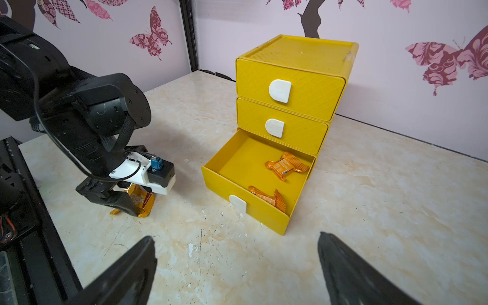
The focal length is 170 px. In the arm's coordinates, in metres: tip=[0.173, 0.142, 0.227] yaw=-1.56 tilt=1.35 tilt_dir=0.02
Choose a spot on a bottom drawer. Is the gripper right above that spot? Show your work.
Bottom drawer: pixel (262, 209)
Spot straight below the gripper: below the picture
Offset right in the picture ≈ 0.037 m
Offset up in the picture ≈ 0.127 m
Picture right, in the arm's axes = (cos(yaw), sin(yaw)) = (cos(-1.56), sin(-1.56)) = (0.011, -1.000)
Picture up, in the arm's axes = (-sin(yaw), cos(yaw)) = (1.000, 0.011)
Move = offset right × picture right + offset up × picture up = 0.037 × (0.011, -1.000) + 0.127 × (1.000, 0.011) = (0.127, -0.036) m
Target = tip + move = (0.173, 0.142) + (0.127, -0.036) = (0.300, 0.106) m
Distance to move = √(0.127² + (-0.036)²) = 0.132 m
Lined up (within 0.02 m)? 0.132 ≥ 0.02, so no
